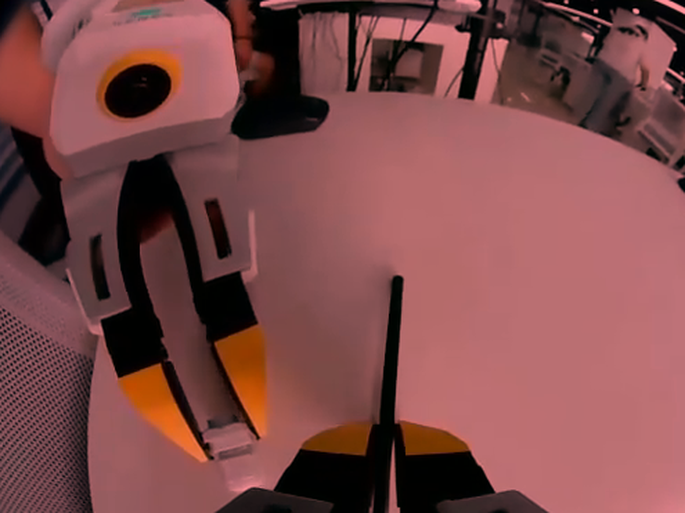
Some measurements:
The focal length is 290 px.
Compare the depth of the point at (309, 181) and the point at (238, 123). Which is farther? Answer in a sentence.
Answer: In this photo, of the point at (309, 181) and the point at (238, 123), the more distant one is the point at (238, 123).
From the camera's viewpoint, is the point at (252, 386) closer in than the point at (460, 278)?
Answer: yes
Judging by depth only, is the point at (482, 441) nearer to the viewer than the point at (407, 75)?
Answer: yes
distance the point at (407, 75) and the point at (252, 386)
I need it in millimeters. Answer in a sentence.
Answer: distance from the point at (407, 75) to the point at (252, 386) is roughly 2528 millimeters
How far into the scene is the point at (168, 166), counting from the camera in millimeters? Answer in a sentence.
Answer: The camera is separated from the point at (168, 166) by 104 millimeters.
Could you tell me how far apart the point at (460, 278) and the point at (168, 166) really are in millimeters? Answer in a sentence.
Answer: A straight line from the point at (460, 278) to the point at (168, 166) would be 163 millimeters long.
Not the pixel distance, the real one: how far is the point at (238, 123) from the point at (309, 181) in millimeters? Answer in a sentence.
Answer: The point at (238, 123) and the point at (309, 181) sit about 118 millimeters from each other.
